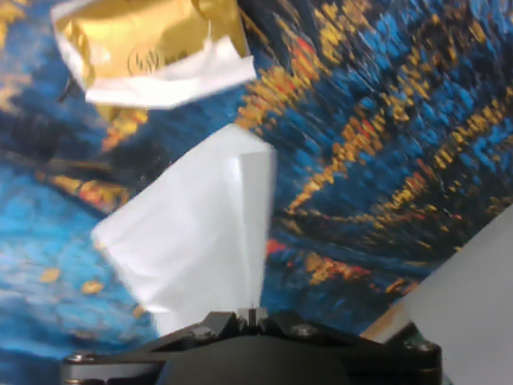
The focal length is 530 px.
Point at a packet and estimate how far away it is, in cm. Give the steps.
Location: (149, 34)
Edges: (70, 68), (240, 16)
Size in the image = √((240 − 70)² + (68 − 16)²) = 178 px
True size ≈ 13.5 cm
Distance from the camera = focal length × true size / size in the image = 530 × 13.5 / 178 = 40.2 cm
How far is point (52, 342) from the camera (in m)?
0.679
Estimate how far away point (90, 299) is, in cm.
65.0
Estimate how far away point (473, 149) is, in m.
0.715
